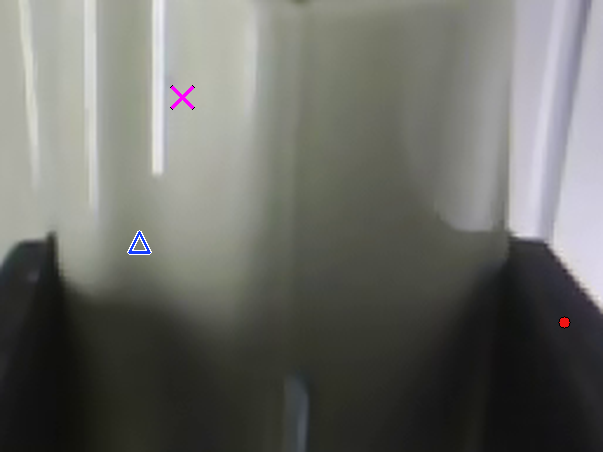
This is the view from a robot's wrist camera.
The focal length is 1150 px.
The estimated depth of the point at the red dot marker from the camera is ten centimetres.
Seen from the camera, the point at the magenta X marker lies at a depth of ten centimetres.
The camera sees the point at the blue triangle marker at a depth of ten centimetres.
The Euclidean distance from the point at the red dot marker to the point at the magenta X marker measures four centimetres.
